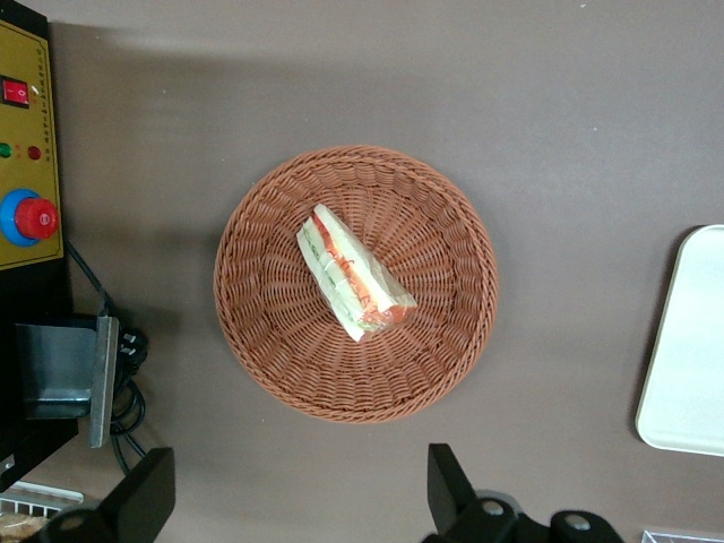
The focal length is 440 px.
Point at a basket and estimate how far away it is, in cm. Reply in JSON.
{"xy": [263, 341], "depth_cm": 49.2}
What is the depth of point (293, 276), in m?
0.49
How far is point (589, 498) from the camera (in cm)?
54.1
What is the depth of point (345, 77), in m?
0.46
